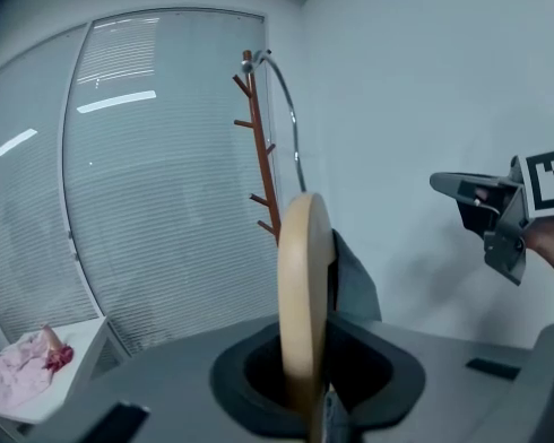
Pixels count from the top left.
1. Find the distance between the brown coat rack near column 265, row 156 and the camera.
495 millimeters
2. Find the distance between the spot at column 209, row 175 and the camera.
649 millimeters
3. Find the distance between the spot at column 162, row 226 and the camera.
579 millimeters
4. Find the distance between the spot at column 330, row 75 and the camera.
684 millimeters
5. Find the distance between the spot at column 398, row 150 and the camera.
508 millimeters
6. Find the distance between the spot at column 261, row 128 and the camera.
480 millimeters
